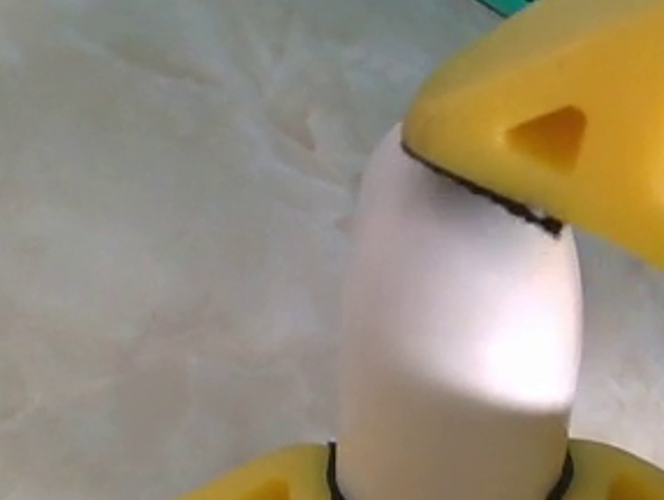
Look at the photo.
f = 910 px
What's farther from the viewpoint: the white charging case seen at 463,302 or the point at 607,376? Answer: The point at 607,376
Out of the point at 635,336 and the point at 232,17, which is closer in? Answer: The point at 232,17
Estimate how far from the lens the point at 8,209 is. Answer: 149 millimetres
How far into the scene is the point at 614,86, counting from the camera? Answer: 57 millimetres
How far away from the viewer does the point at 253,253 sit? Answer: 182 millimetres
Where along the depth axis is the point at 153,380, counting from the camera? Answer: 159 millimetres
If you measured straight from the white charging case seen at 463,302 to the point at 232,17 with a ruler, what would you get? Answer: 139 millimetres
